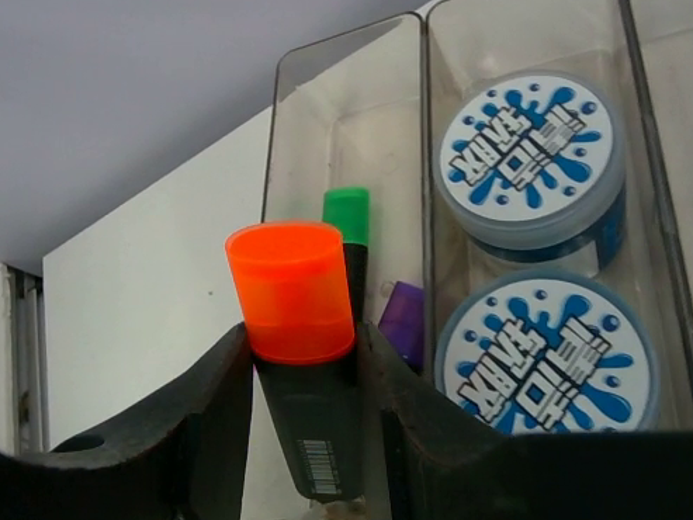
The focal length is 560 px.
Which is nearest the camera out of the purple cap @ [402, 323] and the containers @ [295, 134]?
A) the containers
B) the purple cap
B
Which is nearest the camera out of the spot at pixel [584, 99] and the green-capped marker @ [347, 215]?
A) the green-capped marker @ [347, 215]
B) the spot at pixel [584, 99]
B
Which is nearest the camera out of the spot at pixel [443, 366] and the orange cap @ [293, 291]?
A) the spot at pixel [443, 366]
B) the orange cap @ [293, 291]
B
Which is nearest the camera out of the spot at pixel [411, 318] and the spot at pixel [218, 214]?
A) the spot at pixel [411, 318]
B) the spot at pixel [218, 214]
A
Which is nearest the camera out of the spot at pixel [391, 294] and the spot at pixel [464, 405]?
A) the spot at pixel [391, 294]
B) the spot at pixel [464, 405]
B
